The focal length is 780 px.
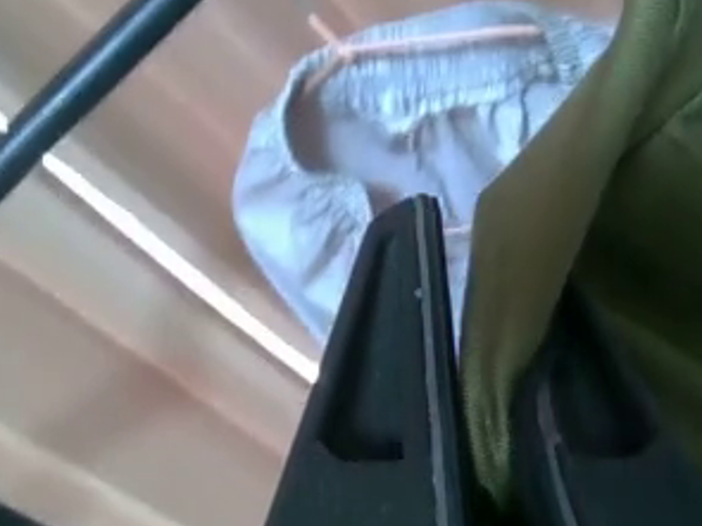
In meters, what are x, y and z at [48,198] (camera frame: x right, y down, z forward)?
(-0.227, -0.049, 0.598)

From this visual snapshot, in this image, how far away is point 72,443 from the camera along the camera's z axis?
2.273 feet

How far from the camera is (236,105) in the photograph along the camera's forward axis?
2.023 ft

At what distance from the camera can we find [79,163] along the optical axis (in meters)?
0.600

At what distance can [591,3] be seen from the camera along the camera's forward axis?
64.5 cm

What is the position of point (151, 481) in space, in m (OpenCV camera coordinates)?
(-0.186, 0.205, 0.737)

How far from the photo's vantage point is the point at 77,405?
26.71 inches

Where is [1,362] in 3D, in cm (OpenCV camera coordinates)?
(-28.2, 8.0, 64.2)

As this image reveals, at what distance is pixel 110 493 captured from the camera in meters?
0.729

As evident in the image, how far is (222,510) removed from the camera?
0.787 meters

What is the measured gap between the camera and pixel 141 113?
598 mm

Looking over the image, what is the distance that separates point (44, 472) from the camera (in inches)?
27.34
